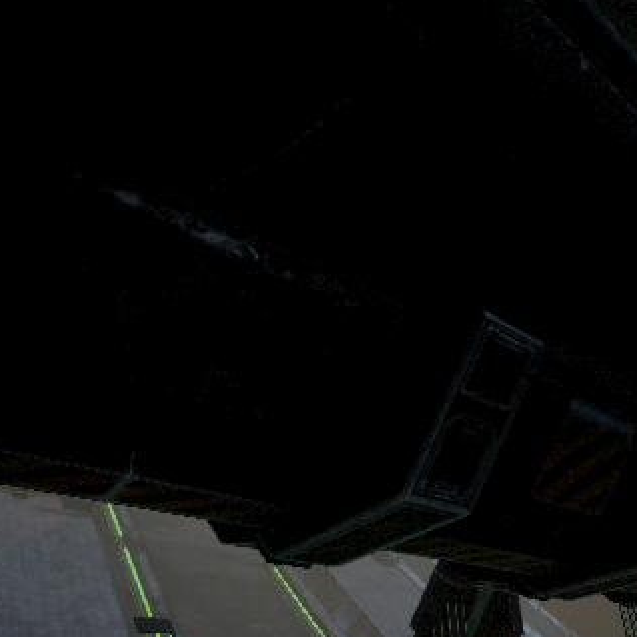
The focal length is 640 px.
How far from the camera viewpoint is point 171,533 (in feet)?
97.3

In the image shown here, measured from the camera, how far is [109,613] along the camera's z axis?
19766 mm

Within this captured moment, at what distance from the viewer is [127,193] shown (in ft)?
4.42

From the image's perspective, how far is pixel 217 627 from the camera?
22.9 meters

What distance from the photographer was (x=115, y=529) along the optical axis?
27.7 metres

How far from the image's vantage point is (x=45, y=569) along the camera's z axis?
69.3 feet

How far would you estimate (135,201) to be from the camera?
4.43 feet
